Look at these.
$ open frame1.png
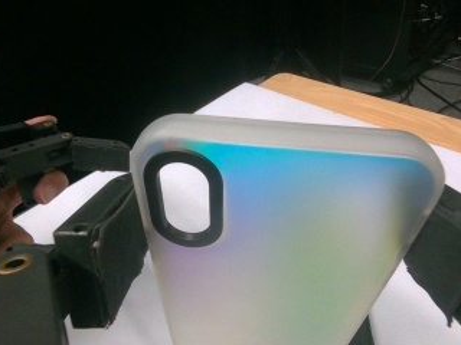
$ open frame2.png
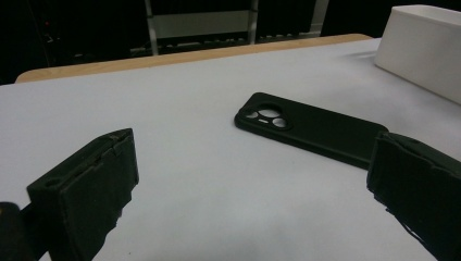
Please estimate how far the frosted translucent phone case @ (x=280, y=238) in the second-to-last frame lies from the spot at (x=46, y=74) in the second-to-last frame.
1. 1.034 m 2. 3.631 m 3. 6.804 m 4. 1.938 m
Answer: 1
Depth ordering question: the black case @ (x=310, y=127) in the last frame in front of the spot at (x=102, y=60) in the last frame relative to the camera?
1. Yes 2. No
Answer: 1
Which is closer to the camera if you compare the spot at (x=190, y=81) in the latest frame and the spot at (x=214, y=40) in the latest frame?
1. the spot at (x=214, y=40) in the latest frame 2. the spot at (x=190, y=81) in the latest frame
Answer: 2
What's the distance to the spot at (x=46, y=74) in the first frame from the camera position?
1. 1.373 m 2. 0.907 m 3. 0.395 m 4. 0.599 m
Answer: 2
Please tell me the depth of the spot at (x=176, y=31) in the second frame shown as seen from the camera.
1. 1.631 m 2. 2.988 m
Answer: 1
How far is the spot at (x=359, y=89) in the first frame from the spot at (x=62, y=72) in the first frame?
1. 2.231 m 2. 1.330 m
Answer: 2
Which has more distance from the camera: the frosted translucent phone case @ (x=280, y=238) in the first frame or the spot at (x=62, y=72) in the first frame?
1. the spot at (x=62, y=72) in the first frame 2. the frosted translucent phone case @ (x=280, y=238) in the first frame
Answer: 1
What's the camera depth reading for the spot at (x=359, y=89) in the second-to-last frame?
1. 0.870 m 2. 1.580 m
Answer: 2
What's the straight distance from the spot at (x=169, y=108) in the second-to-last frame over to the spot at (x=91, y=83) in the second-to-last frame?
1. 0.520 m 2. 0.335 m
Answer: 2
